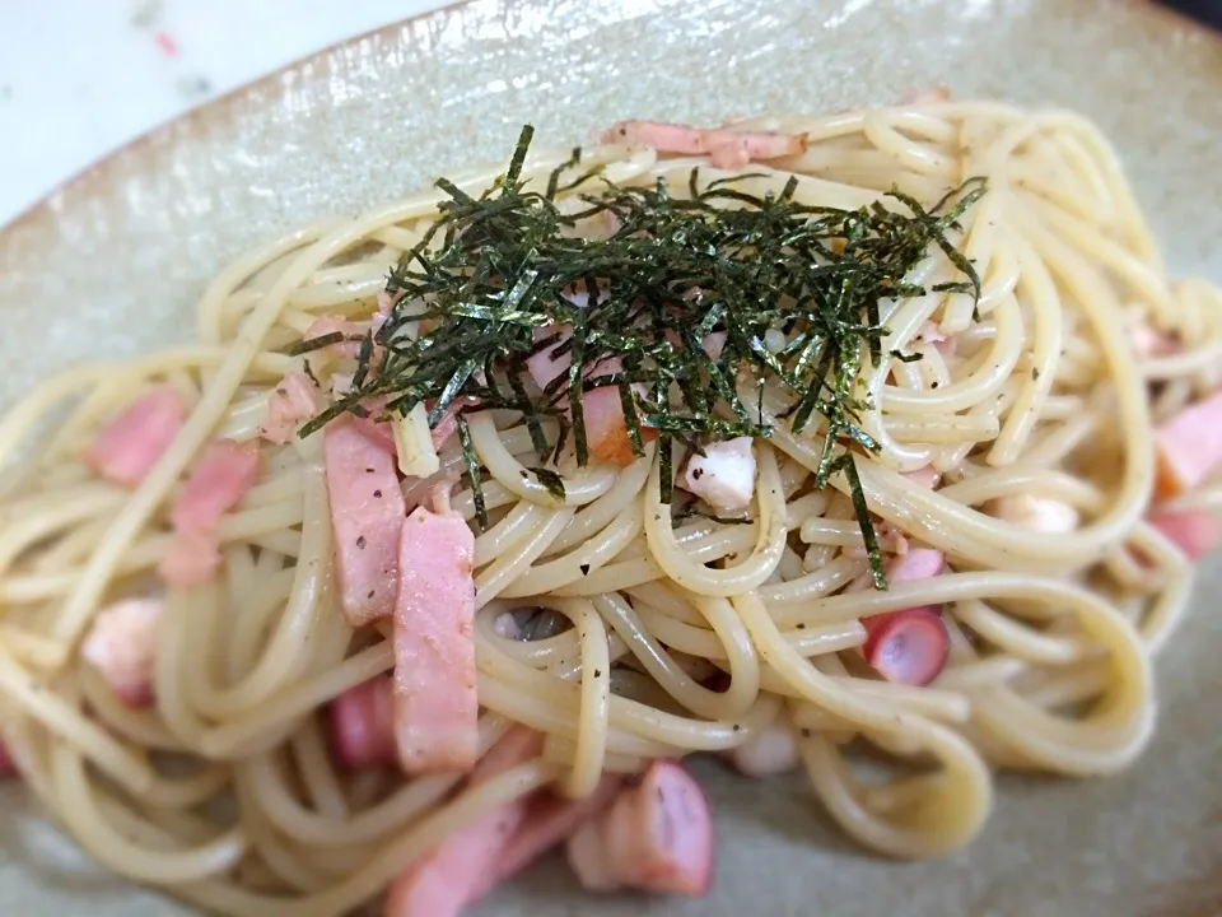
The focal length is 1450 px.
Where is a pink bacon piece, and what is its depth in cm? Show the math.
Pixel: (434, 642)
Edges: (437, 489), (437, 769)
Size in the image = 769 - 489 = 280 px
True size ≈ 3.1 cm
Distance from the camera = focal length * true size / size in the image = 1450 * 3.1 / 280 = 16.1 cm
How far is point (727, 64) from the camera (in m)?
0.223
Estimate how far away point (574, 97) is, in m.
0.221
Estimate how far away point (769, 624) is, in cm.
16.7
